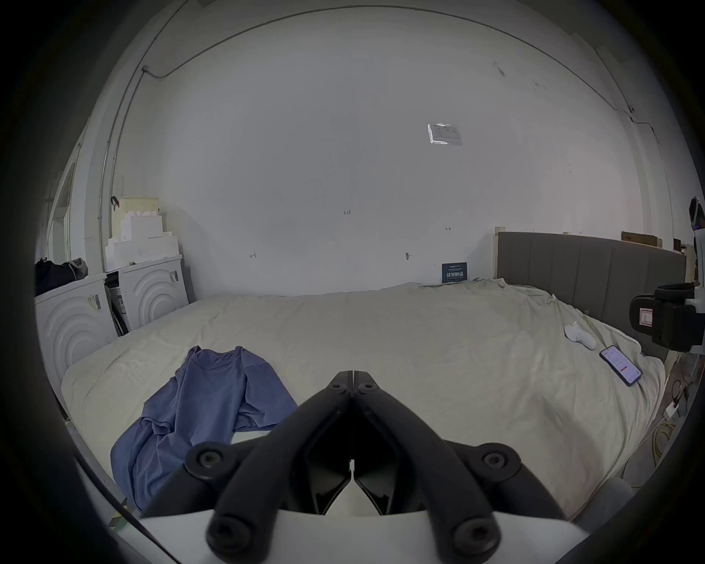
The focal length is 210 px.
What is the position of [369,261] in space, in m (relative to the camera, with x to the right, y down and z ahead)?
(0.094, -0.125, 1.226)

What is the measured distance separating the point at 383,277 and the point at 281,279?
2.116ft

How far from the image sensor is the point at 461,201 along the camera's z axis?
111.6cm

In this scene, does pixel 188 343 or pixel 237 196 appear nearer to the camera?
pixel 188 343

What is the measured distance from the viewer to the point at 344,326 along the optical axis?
27.82 inches

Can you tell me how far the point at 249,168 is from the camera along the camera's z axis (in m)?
1.13

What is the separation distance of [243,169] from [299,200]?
0.48 metres

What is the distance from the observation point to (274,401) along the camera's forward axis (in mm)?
349

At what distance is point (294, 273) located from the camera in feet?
4.15

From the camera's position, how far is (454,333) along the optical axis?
0.57 meters

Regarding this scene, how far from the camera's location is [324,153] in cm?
110.0

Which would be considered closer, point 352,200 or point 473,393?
point 473,393

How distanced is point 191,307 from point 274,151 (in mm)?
1109

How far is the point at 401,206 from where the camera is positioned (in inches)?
45.31

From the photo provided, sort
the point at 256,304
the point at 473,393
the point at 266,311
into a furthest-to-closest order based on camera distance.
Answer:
the point at 256,304 > the point at 266,311 > the point at 473,393

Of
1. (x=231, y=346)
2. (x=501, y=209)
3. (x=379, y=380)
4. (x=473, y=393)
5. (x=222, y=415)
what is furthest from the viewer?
(x=501, y=209)

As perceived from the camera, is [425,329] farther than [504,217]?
No

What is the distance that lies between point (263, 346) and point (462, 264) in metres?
1.18

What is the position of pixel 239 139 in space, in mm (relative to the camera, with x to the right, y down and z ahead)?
(-788, -997, 1082)

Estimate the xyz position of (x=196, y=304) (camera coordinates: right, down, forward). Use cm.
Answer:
(-100.0, 13.8, 108.5)

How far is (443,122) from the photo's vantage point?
1.00 meters

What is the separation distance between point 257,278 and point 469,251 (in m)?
1.38

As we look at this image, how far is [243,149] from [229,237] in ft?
2.03
